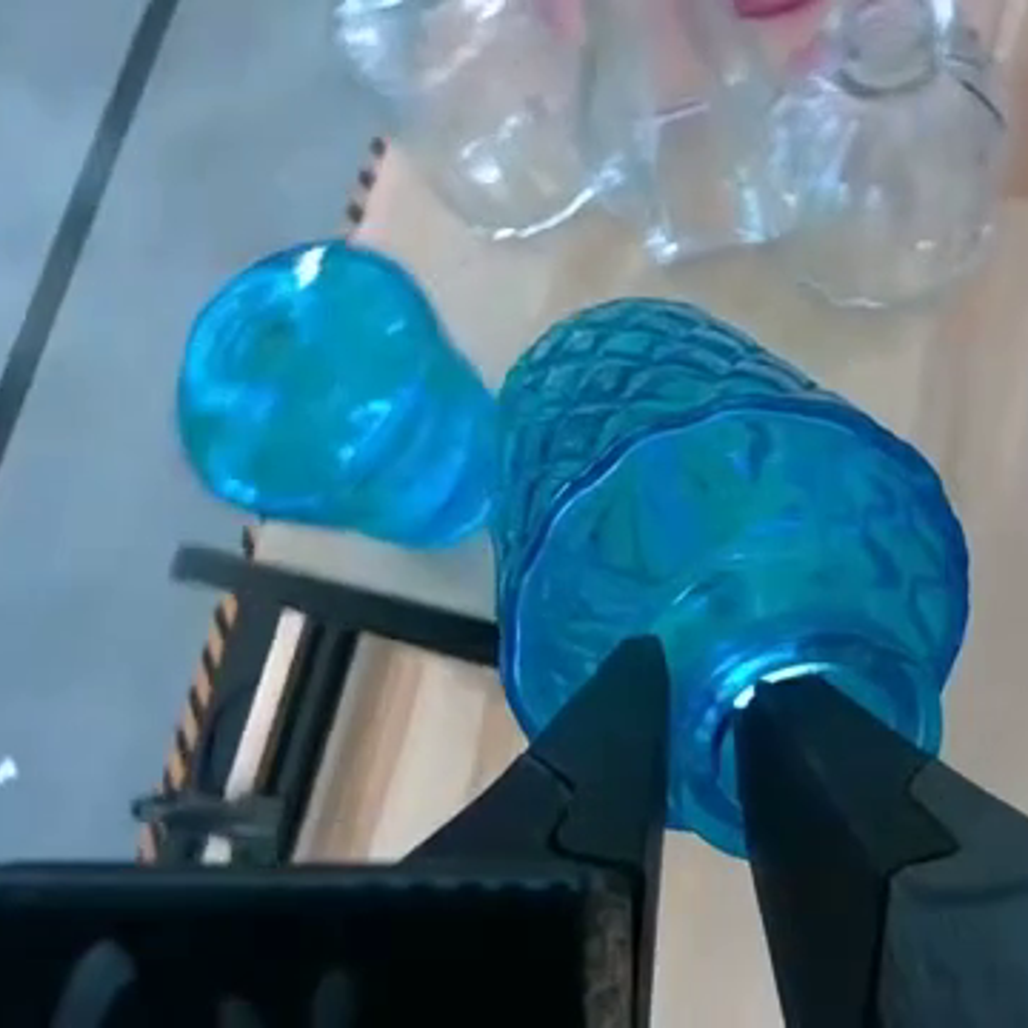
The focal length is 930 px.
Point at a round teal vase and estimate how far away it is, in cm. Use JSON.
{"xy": [321, 386], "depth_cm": 20.8}
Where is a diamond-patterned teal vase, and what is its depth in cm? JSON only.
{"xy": [721, 543], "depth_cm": 10.6}
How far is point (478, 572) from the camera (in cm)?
27.4
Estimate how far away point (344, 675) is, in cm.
43.4
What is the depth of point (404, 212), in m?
0.315
